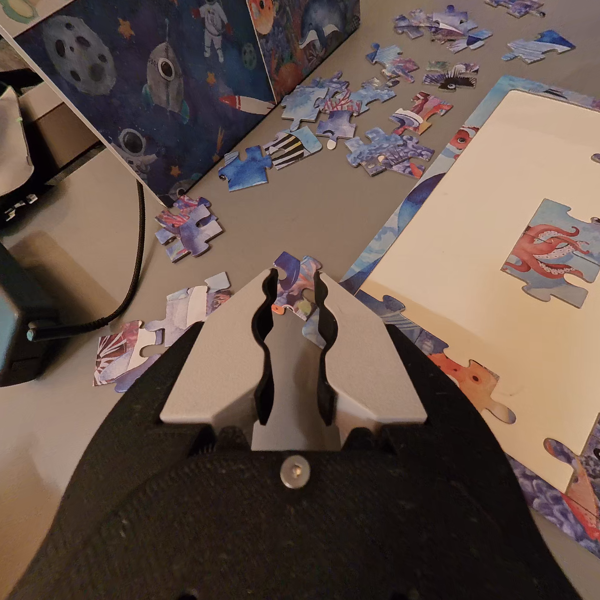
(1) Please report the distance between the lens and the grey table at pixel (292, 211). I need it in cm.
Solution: ~20.4 cm.
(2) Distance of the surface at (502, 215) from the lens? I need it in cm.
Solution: ~18.1 cm.
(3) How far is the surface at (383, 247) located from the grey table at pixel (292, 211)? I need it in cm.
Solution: ~7.8 cm.
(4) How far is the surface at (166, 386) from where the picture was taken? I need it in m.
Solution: ~0.071 m.
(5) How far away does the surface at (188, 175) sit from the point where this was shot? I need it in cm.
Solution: ~21.6 cm.
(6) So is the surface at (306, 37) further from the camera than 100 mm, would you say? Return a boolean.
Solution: True
